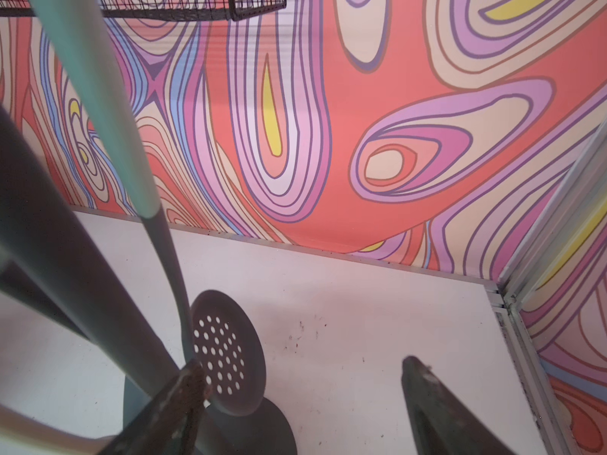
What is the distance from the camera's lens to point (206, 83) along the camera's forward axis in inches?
17.43

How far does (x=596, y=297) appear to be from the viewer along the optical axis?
1.114 feet

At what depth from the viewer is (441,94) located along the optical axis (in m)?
0.36

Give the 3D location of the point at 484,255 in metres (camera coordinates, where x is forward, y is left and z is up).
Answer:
(0.479, -0.337, -0.049)

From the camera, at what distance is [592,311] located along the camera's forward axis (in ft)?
1.12

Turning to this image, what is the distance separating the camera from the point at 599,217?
352 millimetres

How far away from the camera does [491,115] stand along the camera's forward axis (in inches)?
14.11

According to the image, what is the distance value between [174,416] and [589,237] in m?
0.52

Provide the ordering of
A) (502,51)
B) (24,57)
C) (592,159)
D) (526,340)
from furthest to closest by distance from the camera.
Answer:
(24,57), (526,340), (592,159), (502,51)

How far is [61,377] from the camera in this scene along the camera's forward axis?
35.3 cm

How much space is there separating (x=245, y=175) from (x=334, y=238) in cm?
22.3

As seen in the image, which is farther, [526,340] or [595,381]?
[526,340]

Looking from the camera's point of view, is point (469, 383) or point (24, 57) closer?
point (469, 383)

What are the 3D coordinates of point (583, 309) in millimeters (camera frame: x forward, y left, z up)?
(355, -385, -106)

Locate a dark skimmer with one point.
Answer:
(228, 354)

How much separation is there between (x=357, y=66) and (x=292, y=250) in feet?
1.09

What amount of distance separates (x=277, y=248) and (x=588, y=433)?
1.678 feet

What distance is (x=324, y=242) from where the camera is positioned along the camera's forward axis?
56.1cm
